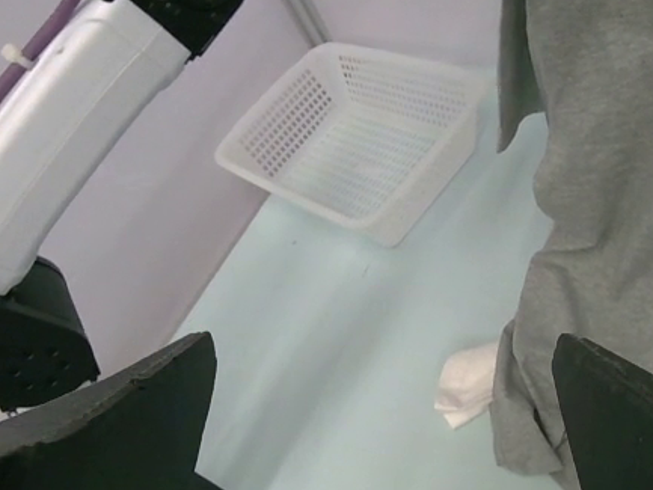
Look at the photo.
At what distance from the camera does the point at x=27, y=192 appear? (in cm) Roughly 33.7 centimeters from the viewpoint.
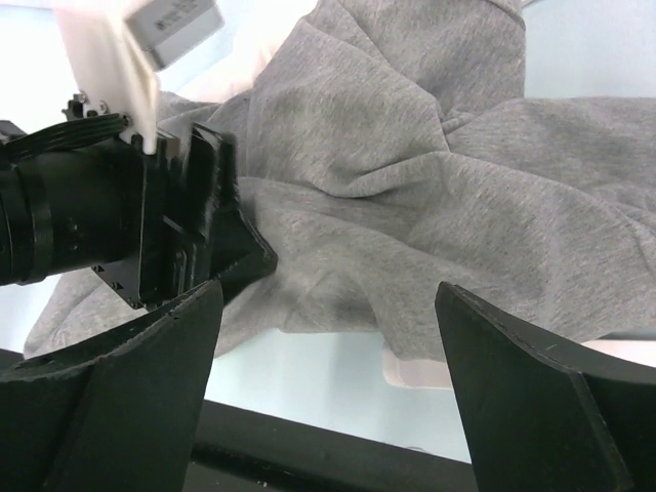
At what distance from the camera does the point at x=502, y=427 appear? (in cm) Roughly 9.5 centimeters from the viewpoint.
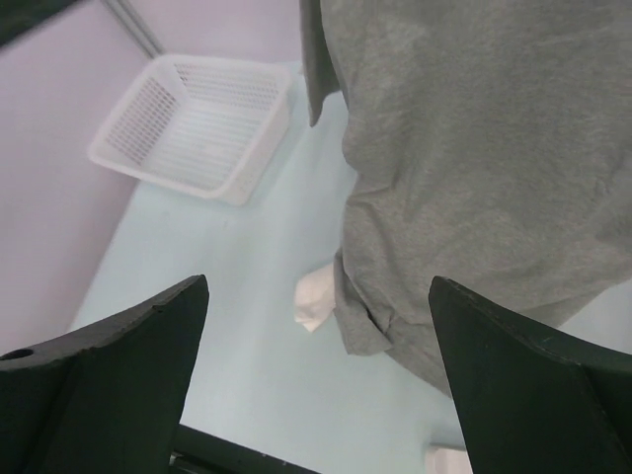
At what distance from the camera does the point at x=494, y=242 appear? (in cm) Roughly 46.5 centimeters from the viewpoint.
